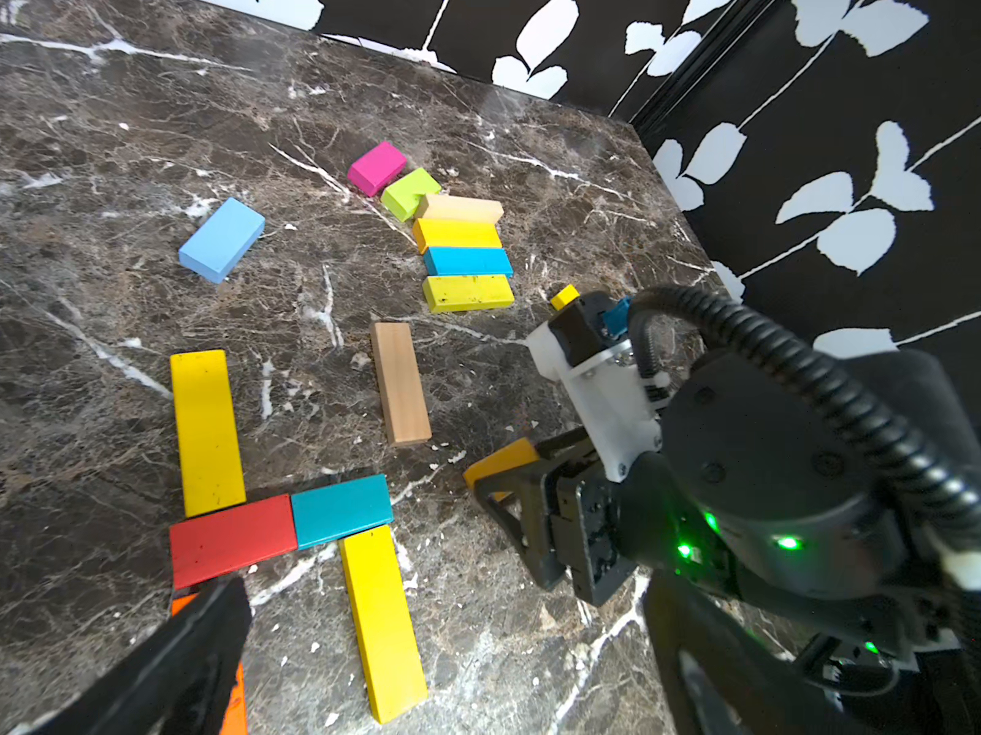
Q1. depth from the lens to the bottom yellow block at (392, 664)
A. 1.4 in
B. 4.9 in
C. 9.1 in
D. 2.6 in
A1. C. 9.1 in

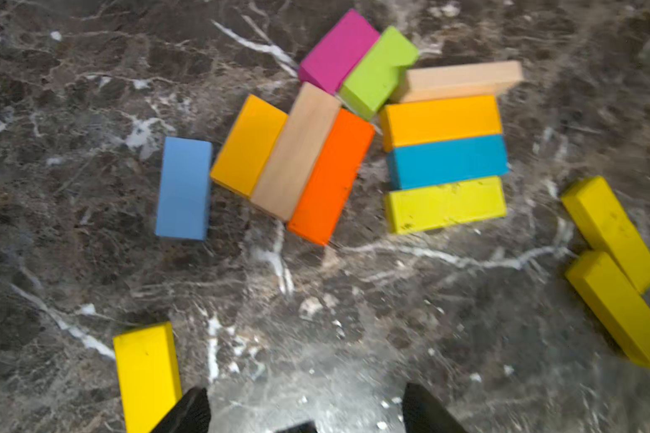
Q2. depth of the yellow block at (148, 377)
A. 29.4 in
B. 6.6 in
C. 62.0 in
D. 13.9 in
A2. B. 6.6 in

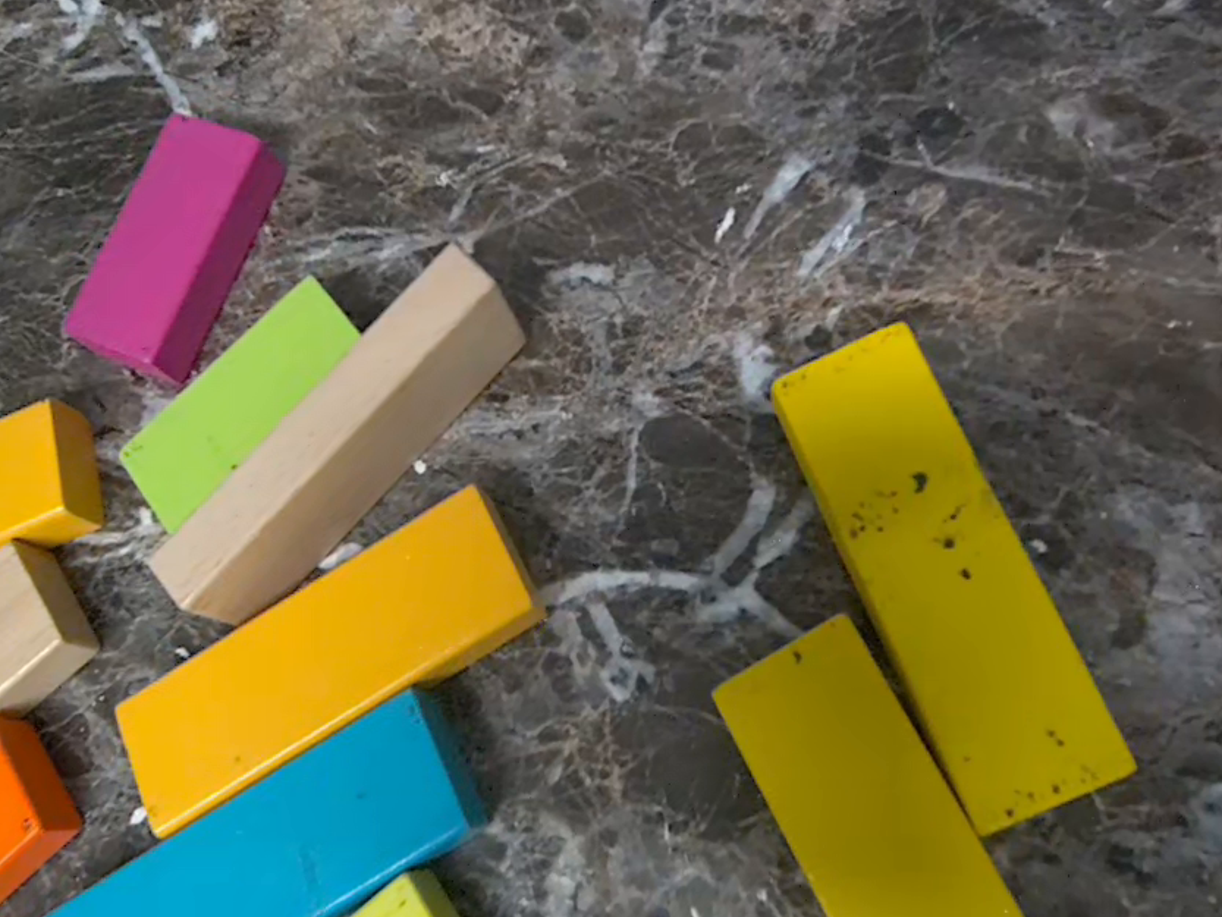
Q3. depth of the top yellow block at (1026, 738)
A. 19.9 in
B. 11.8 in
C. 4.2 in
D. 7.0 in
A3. D. 7.0 in

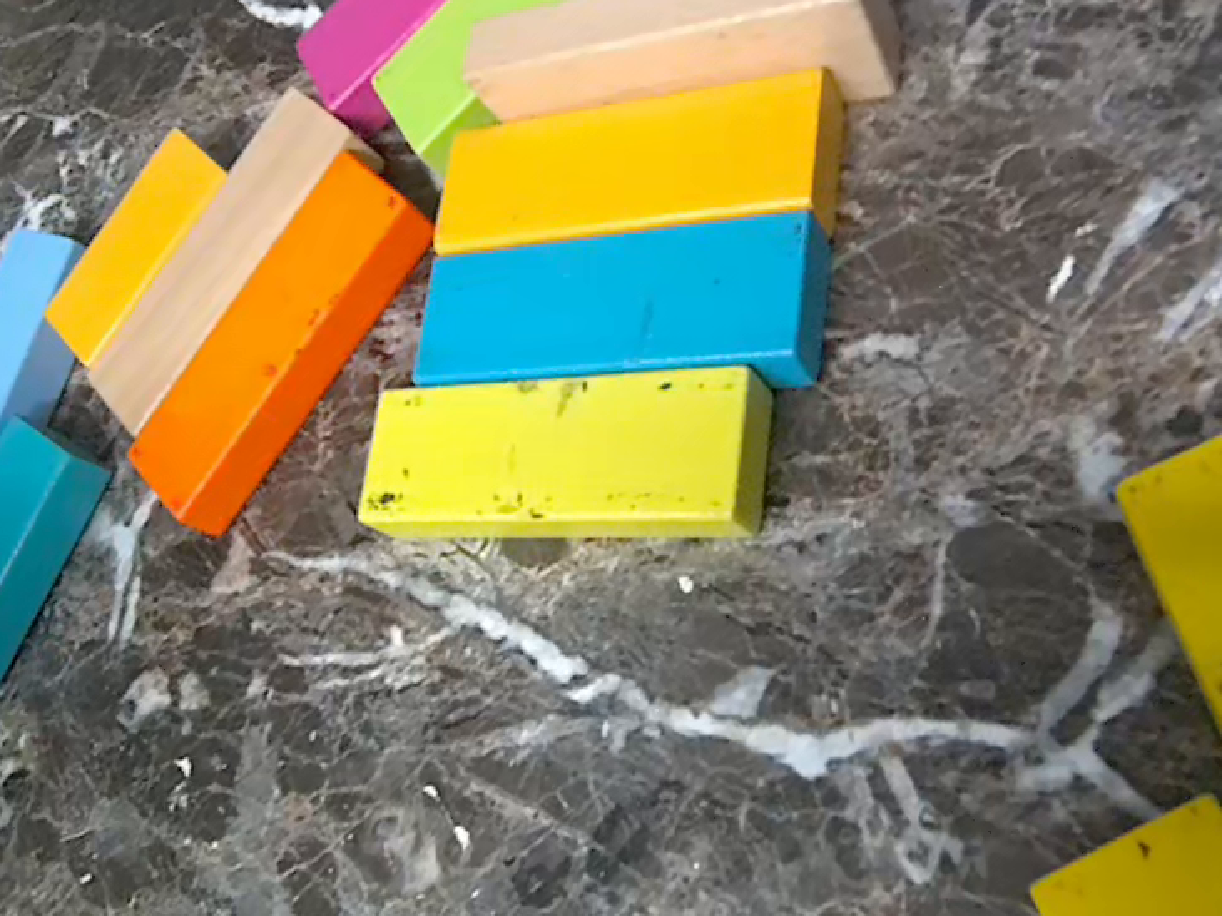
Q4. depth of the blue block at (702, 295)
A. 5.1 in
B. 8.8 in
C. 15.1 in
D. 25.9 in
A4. B. 8.8 in

